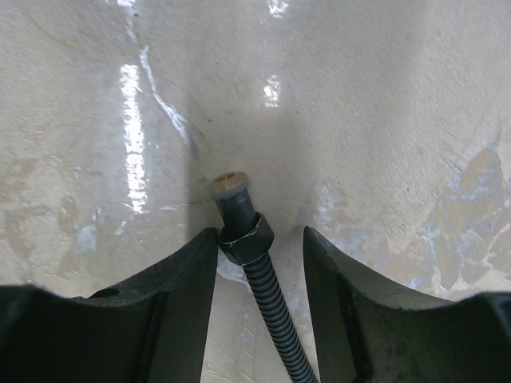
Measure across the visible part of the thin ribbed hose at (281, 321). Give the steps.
True span ≈ 1.3 cm
Endpoints: (267, 327), (291, 318)
Span in pixels = sqrt((291 - 267)^2 + (327 - 318)^2) = 26 px
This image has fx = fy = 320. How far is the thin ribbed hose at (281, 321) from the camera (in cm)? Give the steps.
Distance = focal length * true span / span in pixels = 320 * 1.3 / 26 = 16.0 cm
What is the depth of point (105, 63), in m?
0.120
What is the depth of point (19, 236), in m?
0.141
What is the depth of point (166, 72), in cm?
12.4
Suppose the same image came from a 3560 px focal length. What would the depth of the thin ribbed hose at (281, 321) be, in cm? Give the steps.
Distance = focal length * true span / span in pixels = 3560 * 1.3 / 26 = 178.0 cm
